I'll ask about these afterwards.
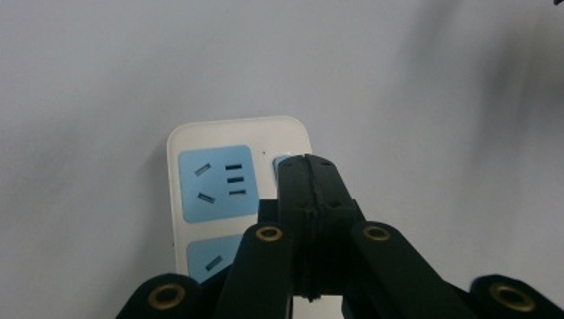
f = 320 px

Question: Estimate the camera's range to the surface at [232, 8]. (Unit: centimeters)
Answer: 22.2cm

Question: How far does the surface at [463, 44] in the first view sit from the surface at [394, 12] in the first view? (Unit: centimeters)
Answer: 6.1cm

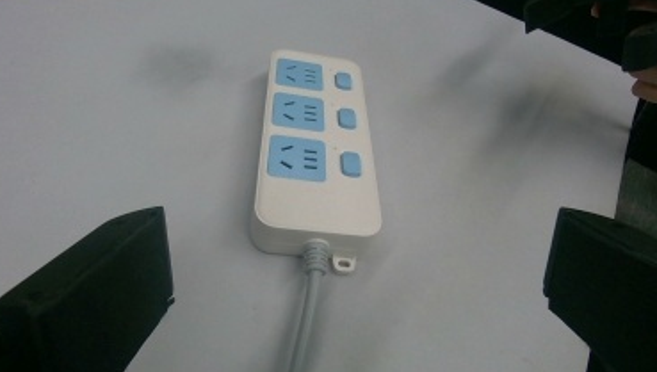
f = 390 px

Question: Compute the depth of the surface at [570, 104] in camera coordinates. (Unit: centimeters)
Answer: 39.9cm

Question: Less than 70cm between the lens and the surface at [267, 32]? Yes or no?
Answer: Yes

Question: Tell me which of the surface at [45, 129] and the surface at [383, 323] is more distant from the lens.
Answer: The surface at [45, 129]

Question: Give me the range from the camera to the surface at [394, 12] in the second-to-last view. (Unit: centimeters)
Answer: 25.1cm

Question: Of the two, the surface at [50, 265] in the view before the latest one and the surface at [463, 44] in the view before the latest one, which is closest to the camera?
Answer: The surface at [50, 265] in the view before the latest one

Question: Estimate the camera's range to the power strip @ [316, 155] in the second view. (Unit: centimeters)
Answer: 23.6cm

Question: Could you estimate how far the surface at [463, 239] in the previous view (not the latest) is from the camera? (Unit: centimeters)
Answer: 19.5cm

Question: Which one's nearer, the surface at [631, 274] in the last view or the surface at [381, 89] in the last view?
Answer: The surface at [631, 274] in the last view

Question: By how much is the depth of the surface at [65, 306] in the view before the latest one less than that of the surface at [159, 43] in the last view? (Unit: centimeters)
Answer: 18.1cm

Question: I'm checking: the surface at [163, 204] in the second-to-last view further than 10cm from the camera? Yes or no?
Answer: Yes

